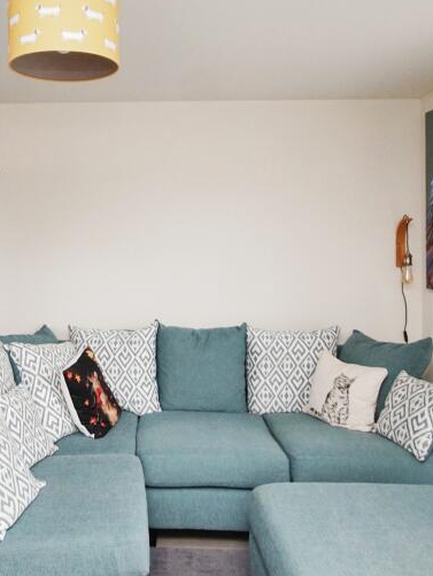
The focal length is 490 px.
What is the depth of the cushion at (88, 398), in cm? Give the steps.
Edges: (72, 362), (108, 433)
Actual span ≈ 43.9 cm
Apparent span = √((108 - 72)² + (433 - 362)²) = 80 px
Distance = focal length × actual span / apparent span = 490 × 43.9 / 80 = 268.9 cm
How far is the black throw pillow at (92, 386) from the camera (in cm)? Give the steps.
Edges: (72, 361), (108, 433)
Actual span ≈ 44.1 cm
Apparent span = √((108 - 72)² + (433 - 361)²) = 80 px
Distance = focal length × actual span / apparent span = 490 × 44.1 / 80 = 270.1 cm
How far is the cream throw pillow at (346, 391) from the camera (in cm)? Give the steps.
Edges: (310, 382), (377, 402)
Actual span ≈ 41.4 cm
Apparent span = √((377 - 310)² + (402 - 382)²) = 70 px
Distance = focal length × actual span / apparent span = 490 × 41.4 / 70 = 289.8 cm
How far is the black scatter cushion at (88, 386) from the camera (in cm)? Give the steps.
Edges: (72, 362), (108, 433)
Actual span ≈ 43.9 cm
Apparent span = √((108 - 72)² + (433 - 362)²) = 80 px
Distance = focal length × actual span / apparent span = 490 × 43.9 / 80 = 268.9 cm
